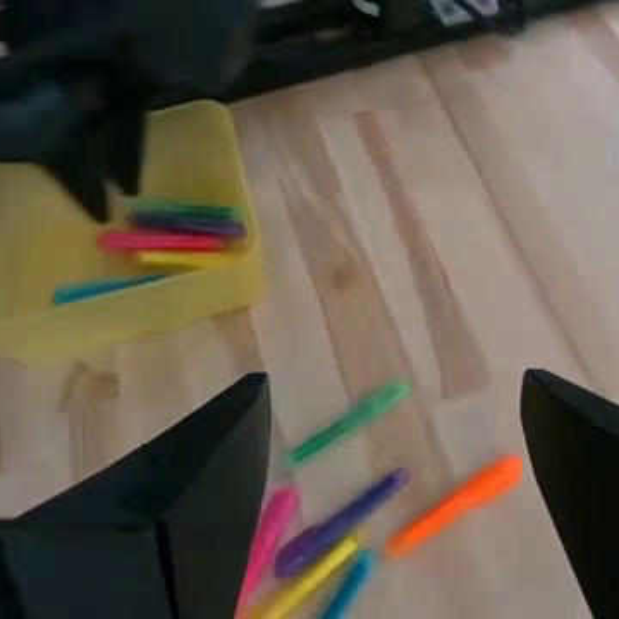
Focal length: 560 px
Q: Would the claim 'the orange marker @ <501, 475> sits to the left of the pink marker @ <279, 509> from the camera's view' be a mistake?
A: yes
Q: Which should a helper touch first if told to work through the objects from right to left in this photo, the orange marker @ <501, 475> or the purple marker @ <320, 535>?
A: the orange marker
